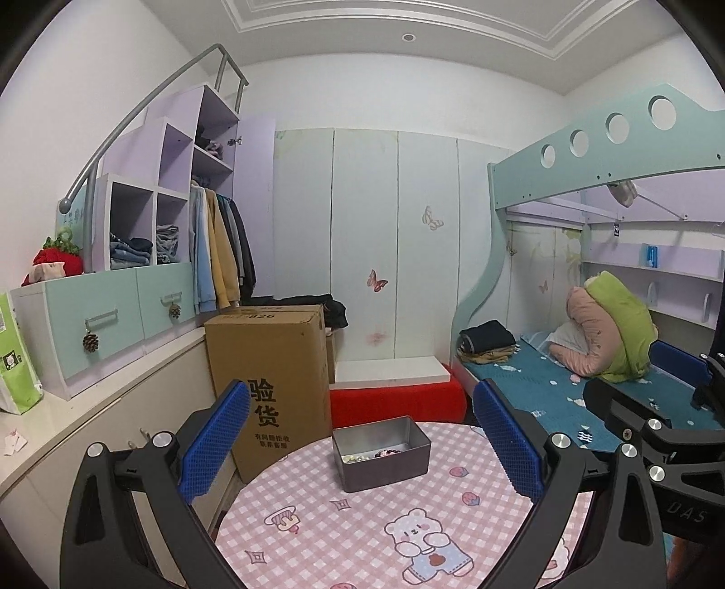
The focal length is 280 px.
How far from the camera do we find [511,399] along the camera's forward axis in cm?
109.6

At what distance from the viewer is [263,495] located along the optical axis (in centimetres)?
34.6

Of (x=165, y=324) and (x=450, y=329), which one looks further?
(x=450, y=329)

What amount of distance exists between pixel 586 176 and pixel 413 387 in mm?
1344

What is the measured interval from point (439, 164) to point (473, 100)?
663 mm

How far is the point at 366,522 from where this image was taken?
0.307 meters

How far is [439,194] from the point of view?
163.4cm

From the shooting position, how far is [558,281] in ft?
5.756

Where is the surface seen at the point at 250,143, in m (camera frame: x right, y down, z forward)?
(-0.702, -0.989, 1.421)

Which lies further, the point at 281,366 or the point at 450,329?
the point at 450,329

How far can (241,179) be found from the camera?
4.776 feet

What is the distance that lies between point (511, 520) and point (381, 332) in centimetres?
151.0

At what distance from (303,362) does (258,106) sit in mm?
1692

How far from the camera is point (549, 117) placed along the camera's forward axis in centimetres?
156.0

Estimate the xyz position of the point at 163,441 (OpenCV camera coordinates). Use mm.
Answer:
(-62, 42, 62)

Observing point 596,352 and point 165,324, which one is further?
point 596,352

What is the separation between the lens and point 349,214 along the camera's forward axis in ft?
5.349

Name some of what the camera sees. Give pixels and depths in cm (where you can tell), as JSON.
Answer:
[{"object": "grey tin", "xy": [382, 453]}, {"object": "pink checked worktop", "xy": [363, 535], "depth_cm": 28.2}, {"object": "cardboard box", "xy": [272, 385], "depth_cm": 100.9}]
